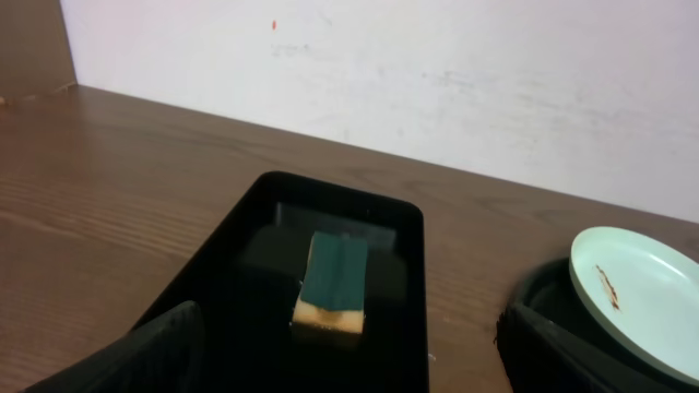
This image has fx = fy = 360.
Seen from the wrist camera, the plate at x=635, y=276 is offset from the fingertips by 317 millimeters right.
For alignment with the small rectangular black tray at x=241, y=276, the direction of travel is left.
In the gripper's forward direction, the gap from the tips to the plate measures 244 millimeters.
The small rectangular black tray at x=241, y=276 is at a depth of 319 millimeters.
